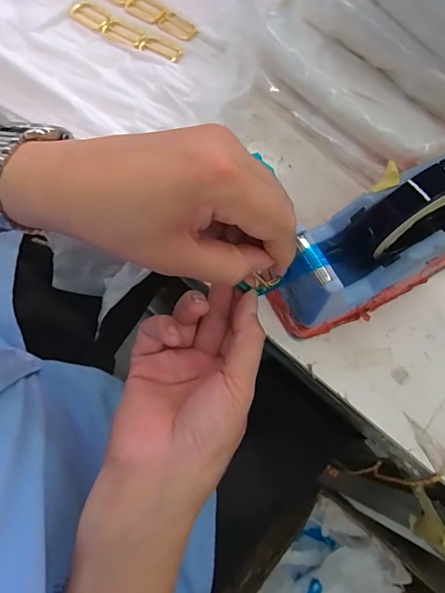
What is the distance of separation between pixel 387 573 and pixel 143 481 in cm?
67.8

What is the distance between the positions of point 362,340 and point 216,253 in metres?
0.183

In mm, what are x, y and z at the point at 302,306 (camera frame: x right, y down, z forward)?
(61, 7, 309)

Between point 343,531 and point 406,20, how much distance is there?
735 mm

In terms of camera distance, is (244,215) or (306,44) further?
(306,44)

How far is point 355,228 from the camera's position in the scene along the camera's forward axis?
0.318m

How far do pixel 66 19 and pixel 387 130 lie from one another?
37.8 cm

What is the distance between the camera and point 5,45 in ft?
1.390

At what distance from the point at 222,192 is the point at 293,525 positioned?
0.624 m

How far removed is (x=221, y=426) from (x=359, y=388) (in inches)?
5.73

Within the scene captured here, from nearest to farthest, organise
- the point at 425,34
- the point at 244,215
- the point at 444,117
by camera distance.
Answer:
the point at 244,215
the point at 425,34
the point at 444,117

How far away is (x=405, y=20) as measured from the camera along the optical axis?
0.983 feet

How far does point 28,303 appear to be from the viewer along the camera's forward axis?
17.40 inches

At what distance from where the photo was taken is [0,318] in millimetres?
424

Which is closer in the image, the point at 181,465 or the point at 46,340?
the point at 181,465

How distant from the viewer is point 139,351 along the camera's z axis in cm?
30.6

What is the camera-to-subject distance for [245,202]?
201 millimetres

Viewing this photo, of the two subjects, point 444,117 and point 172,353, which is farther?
point 444,117

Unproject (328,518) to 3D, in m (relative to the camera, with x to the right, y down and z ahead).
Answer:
(0.181, 0.372, 0.720)

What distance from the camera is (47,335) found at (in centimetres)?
43.9

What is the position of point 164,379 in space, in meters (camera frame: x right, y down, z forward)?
(-0.040, 0.058, 0.300)

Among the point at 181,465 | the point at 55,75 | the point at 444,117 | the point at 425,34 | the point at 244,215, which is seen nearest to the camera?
the point at 244,215

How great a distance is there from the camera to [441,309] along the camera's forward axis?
360 millimetres
